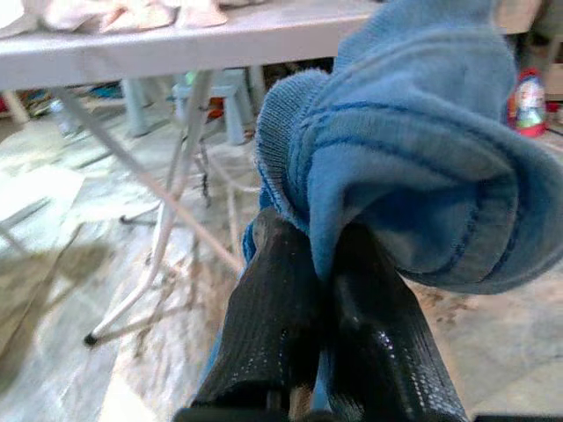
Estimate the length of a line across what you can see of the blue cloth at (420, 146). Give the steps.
Real size ≈ 4.9 cm
Edges: (257, 146), (537, 146)
Size in the image = 537 - 257 = 280 px
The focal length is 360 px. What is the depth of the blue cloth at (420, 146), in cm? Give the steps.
Distance = focal length * real size / size in the image = 360 * 4.9 / 280 = 6.3 cm
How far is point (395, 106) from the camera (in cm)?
6.2
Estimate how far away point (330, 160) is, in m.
0.064
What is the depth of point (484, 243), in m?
0.071
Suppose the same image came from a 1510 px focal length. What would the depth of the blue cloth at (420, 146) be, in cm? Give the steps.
Distance = focal length * real size / size in the image = 1510 * 4.9 / 280 = 26.4 cm
